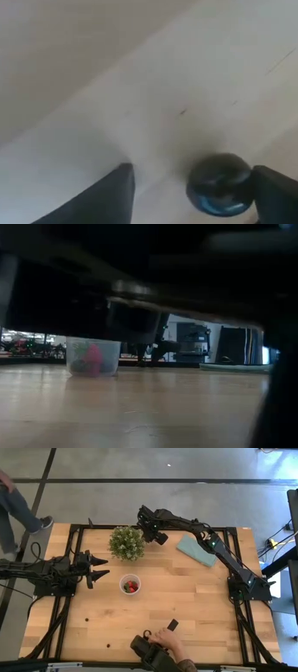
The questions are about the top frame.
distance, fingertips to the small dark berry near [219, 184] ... 20 mm.
